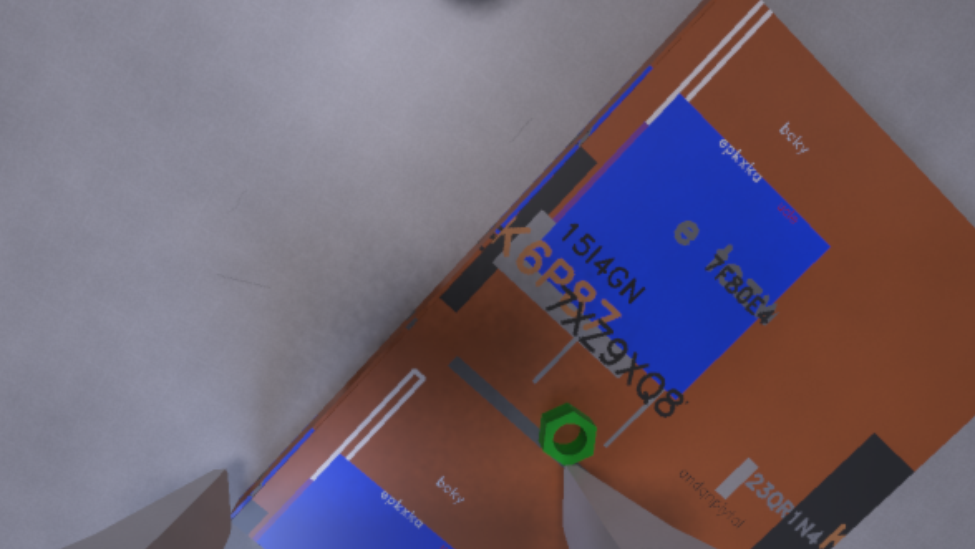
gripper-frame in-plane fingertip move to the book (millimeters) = 74 to the right; 41 up
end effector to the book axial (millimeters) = 7
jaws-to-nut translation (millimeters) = 45 to the right; 12 up; 3 forward
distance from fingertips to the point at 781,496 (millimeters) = 104
